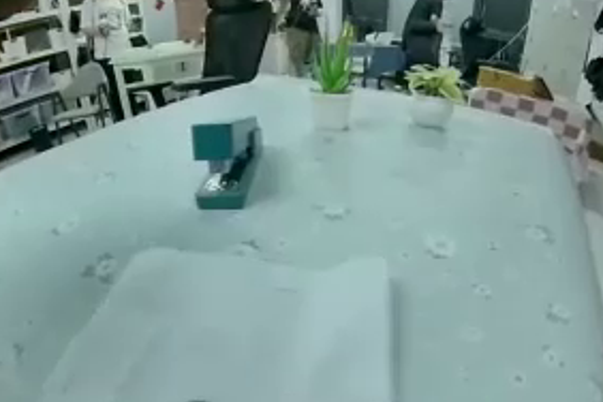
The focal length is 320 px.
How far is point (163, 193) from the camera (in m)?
0.268
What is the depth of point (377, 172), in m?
0.292
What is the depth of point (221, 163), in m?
0.231
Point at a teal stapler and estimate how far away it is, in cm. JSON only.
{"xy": [229, 146], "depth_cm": 21.6}
